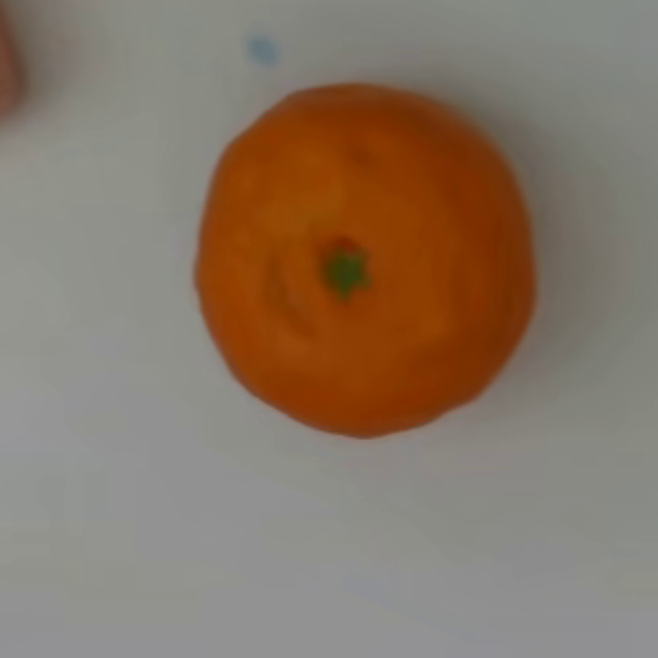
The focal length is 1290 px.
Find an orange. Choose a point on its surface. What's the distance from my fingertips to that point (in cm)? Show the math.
Where the fingertips would meet: at (386, 485), depth ≈ 12.0 cm
Orange: at (365, 262), depth ≈ 25.7 cm
Forward = object depth − fingertip depth = 25.7 − 12.0 = 13.7 cm
Right of the fingertips ≈ 0.1 cm
Down from the fingertips ≈ -0.9 cm
Total distance = √(forward² + right² + down²) = √(13.7² + 0.1² + (-0.9)²) = 13.7 cm
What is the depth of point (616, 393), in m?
0.30
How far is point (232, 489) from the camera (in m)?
0.31
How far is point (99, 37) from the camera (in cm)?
32.0
